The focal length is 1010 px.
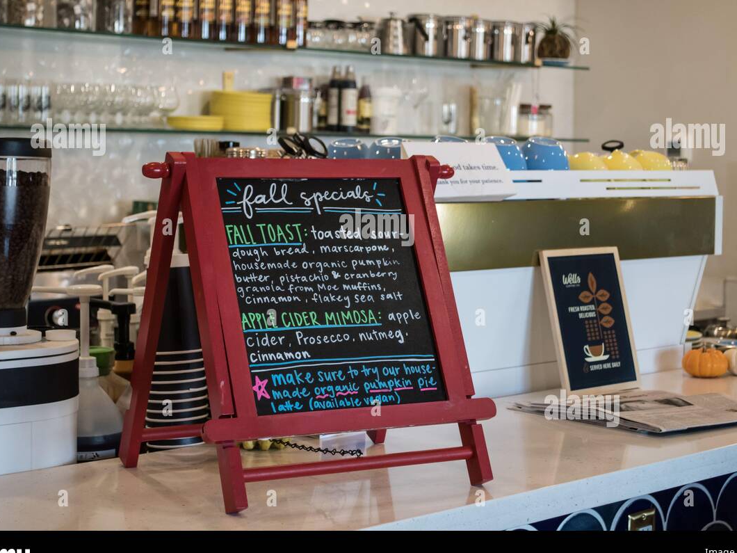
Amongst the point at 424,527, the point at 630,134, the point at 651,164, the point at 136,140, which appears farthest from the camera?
the point at 630,134

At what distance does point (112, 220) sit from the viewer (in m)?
4.70

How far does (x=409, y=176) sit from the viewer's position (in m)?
1.74

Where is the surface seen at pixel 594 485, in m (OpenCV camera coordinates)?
(0.37, 0.34, 1.64)

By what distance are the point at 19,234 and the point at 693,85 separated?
4.74 metres

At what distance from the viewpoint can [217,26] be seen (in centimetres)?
461

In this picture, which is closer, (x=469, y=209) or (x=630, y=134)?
(x=469, y=209)

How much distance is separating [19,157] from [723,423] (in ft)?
4.59

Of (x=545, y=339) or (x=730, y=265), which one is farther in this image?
(x=730, y=265)

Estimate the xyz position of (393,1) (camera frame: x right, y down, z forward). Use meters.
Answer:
(0.14, -1.51, 5.50)

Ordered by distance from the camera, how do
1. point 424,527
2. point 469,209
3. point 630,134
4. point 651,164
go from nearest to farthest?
point 424,527, point 469,209, point 651,164, point 630,134

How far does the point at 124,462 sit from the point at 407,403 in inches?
19.6

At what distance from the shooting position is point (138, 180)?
4768 millimetres

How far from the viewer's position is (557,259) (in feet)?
7.71

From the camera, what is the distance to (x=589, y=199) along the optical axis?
243 cm

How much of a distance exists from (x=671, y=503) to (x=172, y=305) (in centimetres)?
97

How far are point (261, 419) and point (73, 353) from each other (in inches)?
15.5

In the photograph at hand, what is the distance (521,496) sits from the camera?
1.54 metres

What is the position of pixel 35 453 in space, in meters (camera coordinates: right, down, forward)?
(-0.54, 0.29, 1.64)

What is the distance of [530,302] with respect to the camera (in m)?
2.35

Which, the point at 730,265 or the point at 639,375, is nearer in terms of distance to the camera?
the point at 639,375

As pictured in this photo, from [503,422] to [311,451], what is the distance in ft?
1.46

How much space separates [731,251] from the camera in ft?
17.6
